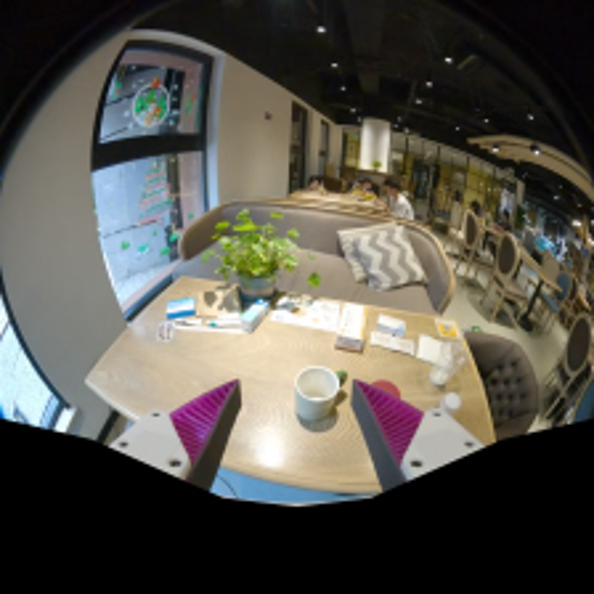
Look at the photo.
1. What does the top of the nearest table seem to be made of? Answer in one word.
Wood
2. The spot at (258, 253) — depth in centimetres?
I'd estimate 66.9 cm.
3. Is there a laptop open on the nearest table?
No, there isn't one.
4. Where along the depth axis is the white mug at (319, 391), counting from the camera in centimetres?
48.0 cm.
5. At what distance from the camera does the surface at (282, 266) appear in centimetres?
About 77.4 cm from the camera.
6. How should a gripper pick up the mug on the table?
Grip it gently around the sides and keep it upright so nothing spills.
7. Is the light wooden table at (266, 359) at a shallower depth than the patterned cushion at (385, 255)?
yes
